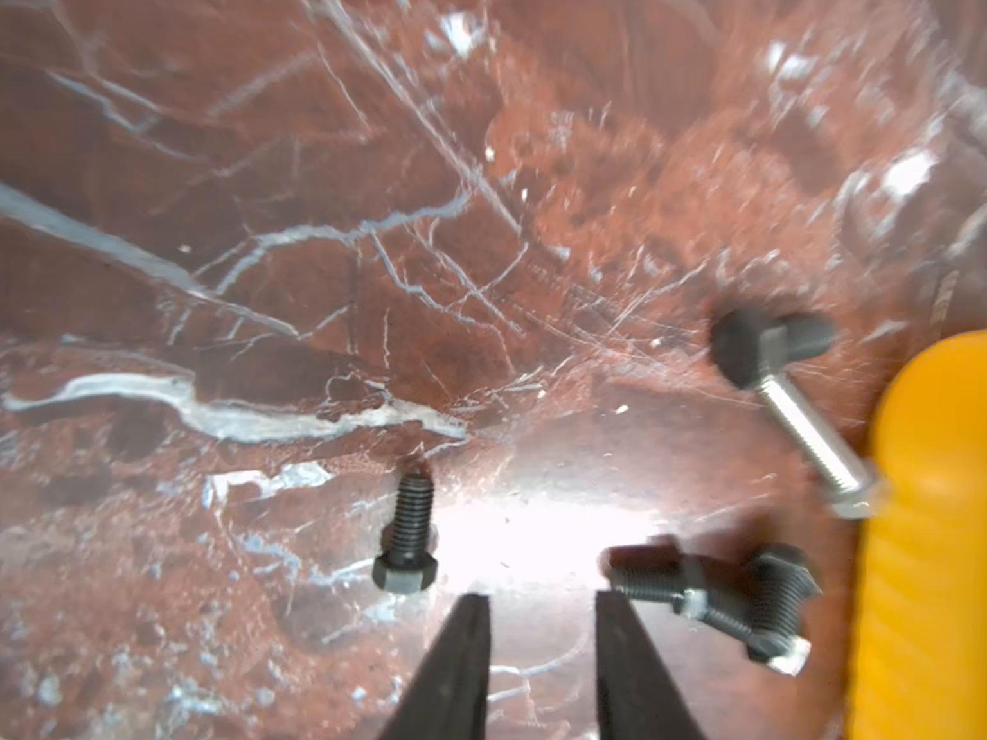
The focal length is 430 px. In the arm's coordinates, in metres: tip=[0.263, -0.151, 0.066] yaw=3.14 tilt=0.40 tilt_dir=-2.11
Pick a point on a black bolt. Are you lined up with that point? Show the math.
Black bolt: at (408, 541)
Spot straight below the gripper: (506, 501)
Offset right in the picture: about -0.032 m
Offset up in the picture: about -0.005 m
Picture right, in the arm's axes = (cos(yaw), sin(yaw)) = (cos(3.14), sin(3.14)) = (-1.000, 0.002)
Picture up, in the arm's axes = (-sin(yaw), cos(yaw)) = (-0.002, -1.000)
Move = offset right * picture right + offset up * picture up = -0.032 * (-1.000, 0.002) + (-0.005) * (-0.002, -1.000) = (0.032, 0.005) m
Target = tip + move = (0.263, -0.151) + (0.032, 0.005) = (0.295, -0.146) m
Distance to move = sqrt(0.032^2 + 0.005^2) = 0.032 m
Lined up (within 0.02 m)? 0.032 >= 0.02, so no
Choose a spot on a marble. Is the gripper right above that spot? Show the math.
Marble: at (262, 187)
Spot straight below the gripper: (506, 501)
Offset right in the picture: about -0.069 m
Offset up in the picture: about 0.096 m
Picture right, in the arm's axes = (cos(yaw), sin(yaw)) = (cos(3.14), sin(3.14)) = (-1.000, 0.002)
Picture up, in the arm's axes = (-sin(yaw), cos(yaw)) = (-0.002, -1.000)
Move = offset right * picture right + offset up * picture up = -0.069 * (-1.000, 0.002) + 0.096 * (-0.002, -1.000) = (0.069, -0.096) m
Target = tip + move = (0.263, -0.151) + (0.069, -0.096) = (0.332, -0.247) m
Distance to move = sqrt(0.069^2 + (-0.096)^2) = 0.118 m
Lined up (within 0.02 m)? 0.118 >= 0.02, so no
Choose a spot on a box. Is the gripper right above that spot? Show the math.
Box: at (961, 519)
Spot straight below the gripper: (506, 501)
Offset right in the picture: about 0.140 m
Offset up in the picture: about 0.000 m
Picture right, in the arm's axes = (cos(yaw), sin(yaw)) = (cos(3.14), sin(3.14)) = (-1.000, 0.002)
Picture up, in the arm's axes = (-sin(yaw), cos(yaw)) = (-0.002, -1.000)
Move = offset right * picture right + offset up * picture up = 0.140 * (-1.000, 0.002) + 0.000 * (-0.002, -1.000) = (-0.140, 0.000) m
Target = tip + move = (0.263, -0.151) + (-0.140, 0.000) = (0.123, -0.151) m
Distance to move = sqrt((-0.140)^2 + 0.000^2) = 0.140 m
Lined up (within 0.02 m)? 0.140 >= 0.02, so no
